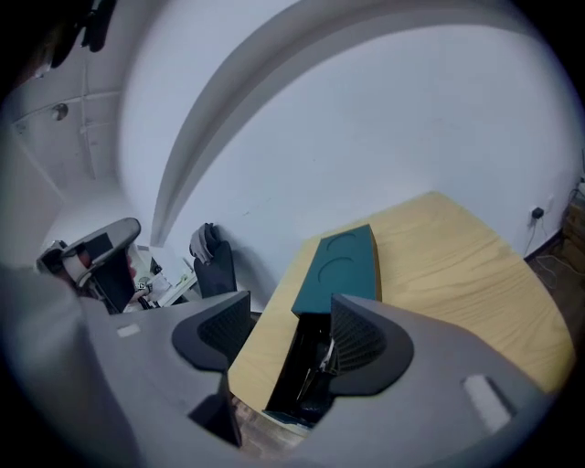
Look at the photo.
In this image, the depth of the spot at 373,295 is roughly 6.9 in.
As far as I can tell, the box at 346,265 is 10.6 in from the camera.
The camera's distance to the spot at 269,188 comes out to 24.8 in.
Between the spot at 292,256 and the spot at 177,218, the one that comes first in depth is the spot at 292,256.
